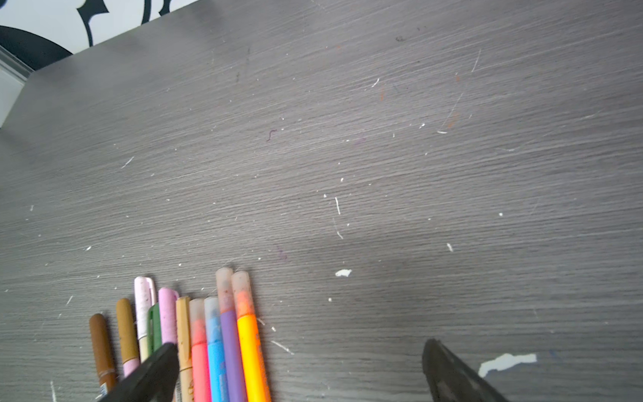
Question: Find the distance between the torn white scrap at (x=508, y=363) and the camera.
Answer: 16.2 centimetres

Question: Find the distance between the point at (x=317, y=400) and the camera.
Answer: 17.7 centimetres

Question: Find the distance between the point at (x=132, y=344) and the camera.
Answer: 22.3 centimetres

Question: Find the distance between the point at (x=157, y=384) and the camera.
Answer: 7.4 centimetres

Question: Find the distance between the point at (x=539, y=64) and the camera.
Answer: 23.8 centimetres

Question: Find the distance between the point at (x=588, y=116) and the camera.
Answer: 21.0 centimetres

